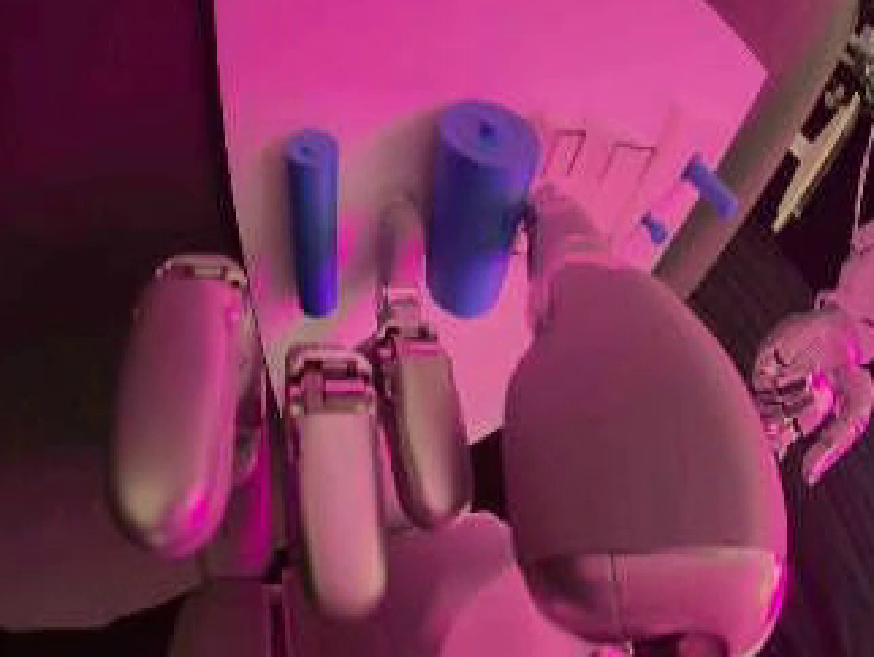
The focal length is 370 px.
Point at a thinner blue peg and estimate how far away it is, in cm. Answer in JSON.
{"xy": [316, 215], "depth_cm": 9.4}
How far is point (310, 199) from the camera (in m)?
0.090
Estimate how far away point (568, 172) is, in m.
0.153
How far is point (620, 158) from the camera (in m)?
0.155
